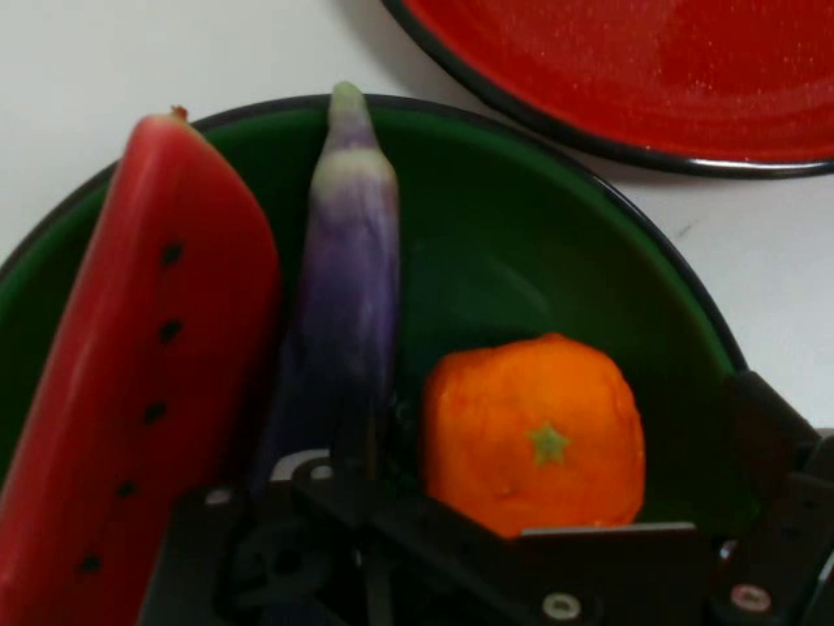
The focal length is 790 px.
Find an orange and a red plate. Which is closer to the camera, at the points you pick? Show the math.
Orange: pixel (534, 423), depth ≈ 17.2 cm
Red plate: pixel (652, 67), depth ≈ 23.3 cm
Depths: 17.2 < 23.3
Closer to the camera: orange
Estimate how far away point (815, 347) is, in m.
0.221
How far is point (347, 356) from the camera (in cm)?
18.9
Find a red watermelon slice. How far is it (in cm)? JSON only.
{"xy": [145, 367], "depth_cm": 15.9}
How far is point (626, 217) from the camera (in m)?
0.205
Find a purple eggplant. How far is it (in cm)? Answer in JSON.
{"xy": [345, 288], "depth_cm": 18.9}
